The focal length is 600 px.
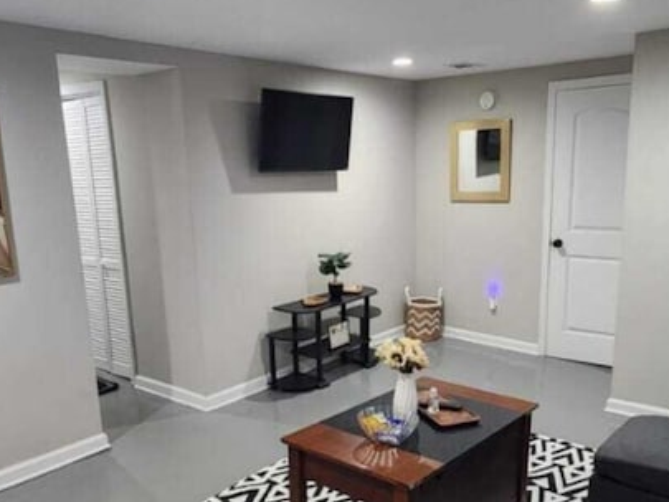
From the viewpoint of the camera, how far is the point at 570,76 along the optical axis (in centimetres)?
463

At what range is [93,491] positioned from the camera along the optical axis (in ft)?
9.69

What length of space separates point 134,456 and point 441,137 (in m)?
3.65

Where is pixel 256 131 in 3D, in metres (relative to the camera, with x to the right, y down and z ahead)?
(-0.53, -0.81, 4.15)

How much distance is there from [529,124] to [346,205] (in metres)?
1.59

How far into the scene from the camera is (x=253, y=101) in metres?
4.12

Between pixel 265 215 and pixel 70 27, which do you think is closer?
pixel 70 27

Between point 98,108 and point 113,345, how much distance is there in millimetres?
1767

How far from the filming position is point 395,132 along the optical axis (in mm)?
5362

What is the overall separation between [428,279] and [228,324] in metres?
2.29

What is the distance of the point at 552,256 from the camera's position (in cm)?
489

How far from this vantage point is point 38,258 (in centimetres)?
307

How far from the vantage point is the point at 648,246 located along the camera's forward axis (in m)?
3.59

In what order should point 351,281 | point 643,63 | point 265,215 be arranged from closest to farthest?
1. point 643,63
2. point 265,215
3. point 351,281

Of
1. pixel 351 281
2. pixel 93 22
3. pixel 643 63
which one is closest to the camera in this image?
pixel 93 22

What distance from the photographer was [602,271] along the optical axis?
4.65 metres

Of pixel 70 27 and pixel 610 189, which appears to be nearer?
pixel 70 27

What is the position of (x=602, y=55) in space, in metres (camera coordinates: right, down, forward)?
(1.87, -1.36, 4.31)

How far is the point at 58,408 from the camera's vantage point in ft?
10.5

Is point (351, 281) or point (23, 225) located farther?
point (351, 281)

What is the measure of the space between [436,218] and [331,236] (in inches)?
48.1

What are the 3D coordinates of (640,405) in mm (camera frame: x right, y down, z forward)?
(1892, 959, 3726)

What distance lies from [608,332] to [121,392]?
12.2ft
